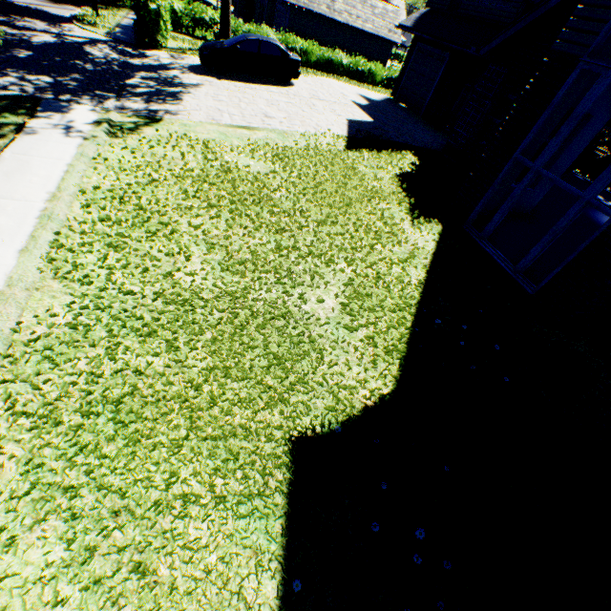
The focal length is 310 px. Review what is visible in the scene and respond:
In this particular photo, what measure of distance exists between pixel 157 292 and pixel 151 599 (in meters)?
3.74

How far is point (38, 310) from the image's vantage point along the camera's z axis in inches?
167

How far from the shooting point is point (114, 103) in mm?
9883

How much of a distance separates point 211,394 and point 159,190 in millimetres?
5369

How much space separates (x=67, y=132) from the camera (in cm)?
762

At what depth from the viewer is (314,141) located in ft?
36.2

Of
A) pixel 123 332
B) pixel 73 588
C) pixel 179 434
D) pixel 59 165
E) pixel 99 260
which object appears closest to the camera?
pixel 73 588

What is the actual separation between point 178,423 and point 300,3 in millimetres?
33379

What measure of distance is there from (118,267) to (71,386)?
2.21 meters

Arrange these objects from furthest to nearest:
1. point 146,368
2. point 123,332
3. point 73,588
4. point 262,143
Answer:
point 262,143 → point 123,332 → point 146,368 → point 73,588

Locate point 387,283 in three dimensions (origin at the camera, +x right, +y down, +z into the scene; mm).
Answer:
(1607, -442, 6016)

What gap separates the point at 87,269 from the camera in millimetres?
4953

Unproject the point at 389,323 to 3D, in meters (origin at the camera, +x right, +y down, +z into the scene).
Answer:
(1.45, 0.30, 5.24)

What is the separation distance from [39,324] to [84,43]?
16.2 meters

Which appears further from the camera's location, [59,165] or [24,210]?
[59,165]

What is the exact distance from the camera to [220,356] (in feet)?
14.5

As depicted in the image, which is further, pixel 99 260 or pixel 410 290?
pixel 410 290

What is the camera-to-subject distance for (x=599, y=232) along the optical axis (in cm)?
532

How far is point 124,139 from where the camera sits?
26.9 feet

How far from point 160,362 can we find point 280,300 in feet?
7.05

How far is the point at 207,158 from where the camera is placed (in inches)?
329

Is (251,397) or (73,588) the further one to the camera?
(251,397)

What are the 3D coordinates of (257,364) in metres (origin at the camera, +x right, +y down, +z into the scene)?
(-0.70, 0.85, 4.45)
